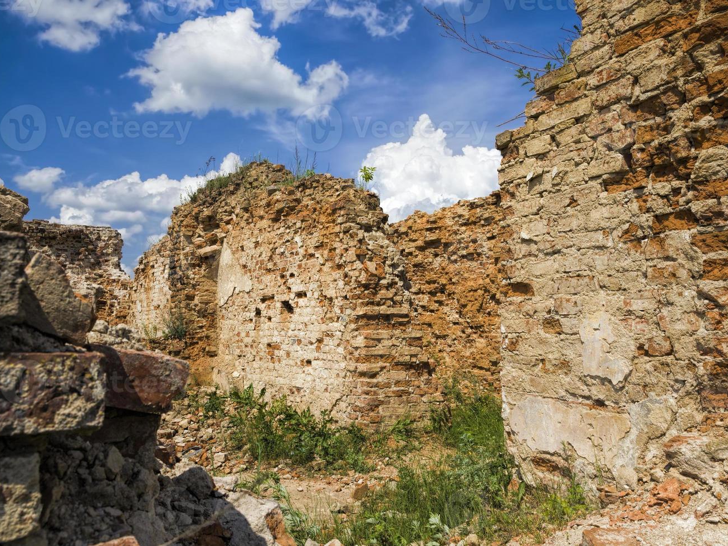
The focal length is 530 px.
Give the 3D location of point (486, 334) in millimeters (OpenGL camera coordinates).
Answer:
(1936, -974, -8399)

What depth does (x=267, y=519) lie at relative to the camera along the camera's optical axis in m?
3.26

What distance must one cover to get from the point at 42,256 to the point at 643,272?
135 inches

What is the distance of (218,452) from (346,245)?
3.23 m

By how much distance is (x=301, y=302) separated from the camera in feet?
25.6

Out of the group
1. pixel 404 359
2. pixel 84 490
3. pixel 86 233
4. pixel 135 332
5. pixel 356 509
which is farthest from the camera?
pixel 86 233

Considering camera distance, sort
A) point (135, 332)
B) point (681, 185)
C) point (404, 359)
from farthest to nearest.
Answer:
1. point (404, 359)
2. point (681, 185)
3. point (135, 332)

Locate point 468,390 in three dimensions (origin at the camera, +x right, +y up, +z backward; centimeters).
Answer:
(161, -182, -822)

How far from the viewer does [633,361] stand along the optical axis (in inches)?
139

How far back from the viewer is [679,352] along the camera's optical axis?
10.8 feet

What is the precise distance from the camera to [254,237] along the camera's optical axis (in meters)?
9.13

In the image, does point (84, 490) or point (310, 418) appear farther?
point (310, 418)

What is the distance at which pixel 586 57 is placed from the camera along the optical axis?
157 inches

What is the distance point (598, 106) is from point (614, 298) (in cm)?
141

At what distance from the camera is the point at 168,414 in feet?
27.4

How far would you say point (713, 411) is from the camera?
10.3 feet

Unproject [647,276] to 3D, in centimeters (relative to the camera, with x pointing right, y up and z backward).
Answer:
(186, -2, -350)

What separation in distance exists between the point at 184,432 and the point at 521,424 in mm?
5539

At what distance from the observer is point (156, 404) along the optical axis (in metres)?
2.46

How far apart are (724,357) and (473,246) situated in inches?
226

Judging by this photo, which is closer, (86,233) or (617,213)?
(617,213)

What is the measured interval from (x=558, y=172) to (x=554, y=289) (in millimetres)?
900
